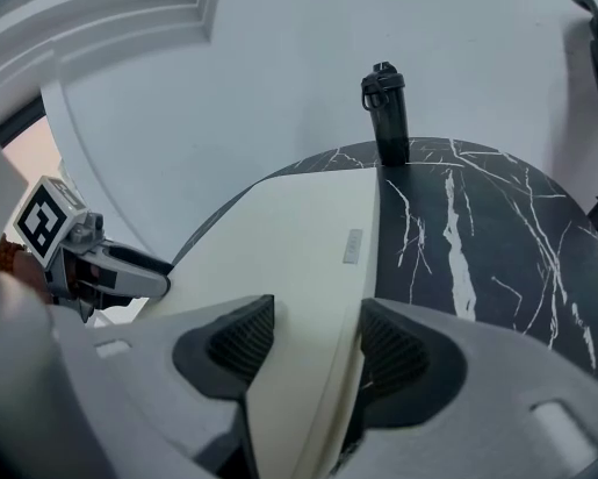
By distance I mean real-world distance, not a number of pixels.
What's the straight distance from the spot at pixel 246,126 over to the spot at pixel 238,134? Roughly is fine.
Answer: 4in
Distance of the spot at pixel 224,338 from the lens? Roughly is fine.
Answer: 3in
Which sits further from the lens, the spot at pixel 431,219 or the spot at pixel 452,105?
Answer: the spot at pixel 452,105
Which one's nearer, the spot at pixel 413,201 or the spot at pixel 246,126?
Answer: the spot at pixel 413,201
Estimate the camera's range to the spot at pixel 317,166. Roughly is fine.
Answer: 20in
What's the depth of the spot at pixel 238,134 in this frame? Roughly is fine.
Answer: 41in
